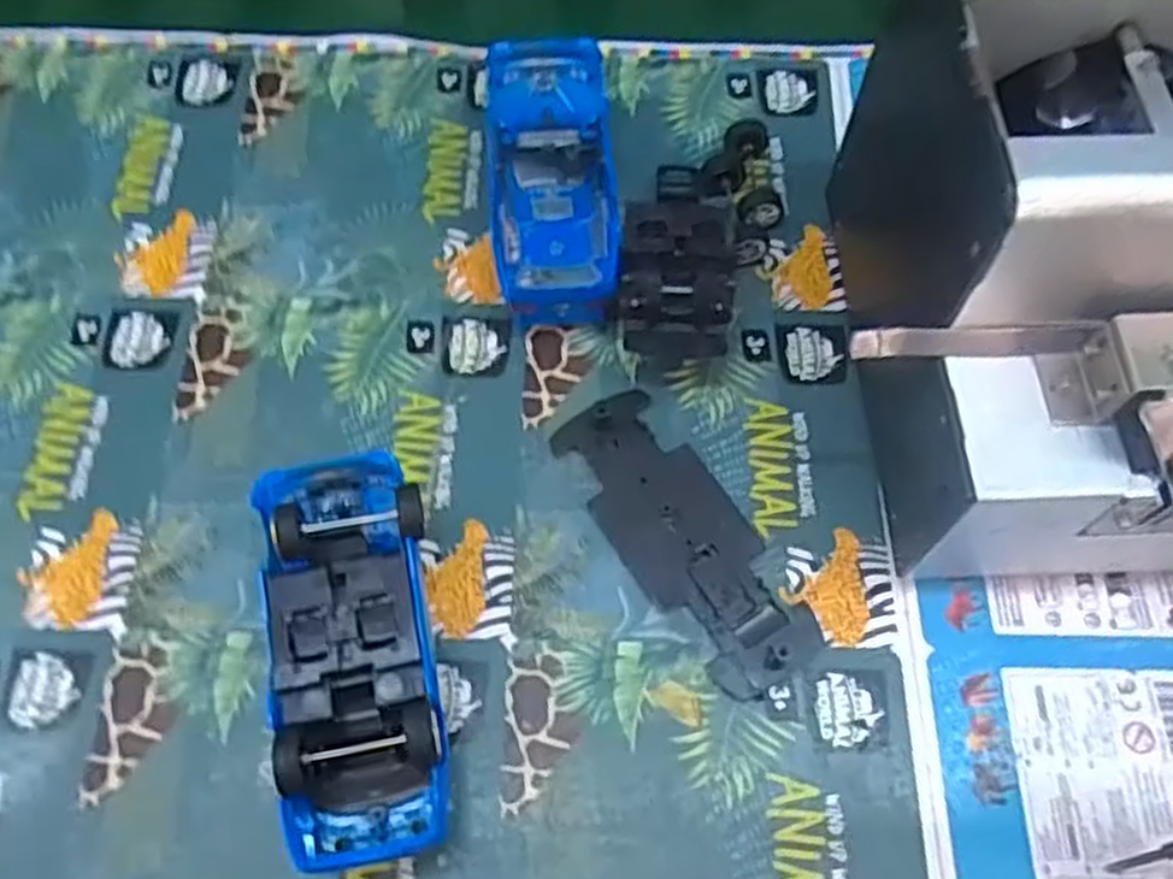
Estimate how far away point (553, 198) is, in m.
0.394
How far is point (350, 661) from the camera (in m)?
0.297
